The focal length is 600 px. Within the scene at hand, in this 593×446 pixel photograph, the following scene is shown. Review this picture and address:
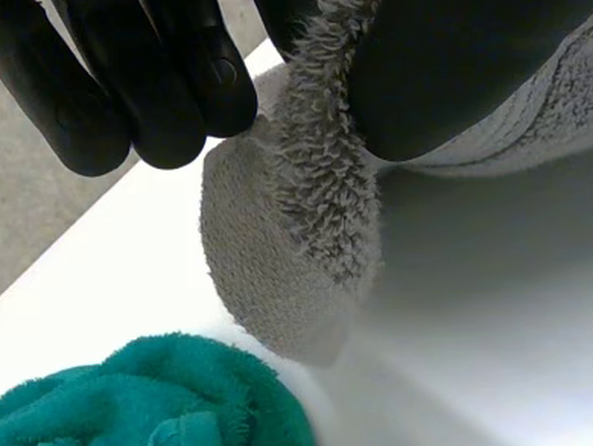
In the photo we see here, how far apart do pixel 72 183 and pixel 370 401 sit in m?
0.44

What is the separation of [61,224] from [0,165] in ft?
0.28

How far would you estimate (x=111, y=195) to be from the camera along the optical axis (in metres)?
0.59

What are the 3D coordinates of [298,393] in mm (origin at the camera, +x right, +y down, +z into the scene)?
(0, 76, 277)

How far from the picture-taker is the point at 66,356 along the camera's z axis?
1.387 ft

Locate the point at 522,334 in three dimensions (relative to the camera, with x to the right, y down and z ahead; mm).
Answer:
(86, 42, 242)

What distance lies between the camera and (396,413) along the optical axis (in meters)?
0.25

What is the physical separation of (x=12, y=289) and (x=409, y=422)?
471 millimetres

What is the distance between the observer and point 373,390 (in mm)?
260

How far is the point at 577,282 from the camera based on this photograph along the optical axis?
24.4cm

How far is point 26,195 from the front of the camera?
1.897ft

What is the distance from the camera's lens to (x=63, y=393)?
0.31 meters

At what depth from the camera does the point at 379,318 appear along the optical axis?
0.928 ft

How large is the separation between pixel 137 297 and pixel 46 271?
189mm

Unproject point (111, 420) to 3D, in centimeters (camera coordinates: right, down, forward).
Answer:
(-9.0, 9.6, 29.0)

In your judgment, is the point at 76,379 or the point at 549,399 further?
the point at 76,379

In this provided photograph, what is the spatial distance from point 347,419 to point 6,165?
1.482 ft

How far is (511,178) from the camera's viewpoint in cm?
29.3

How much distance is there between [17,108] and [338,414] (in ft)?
1.48
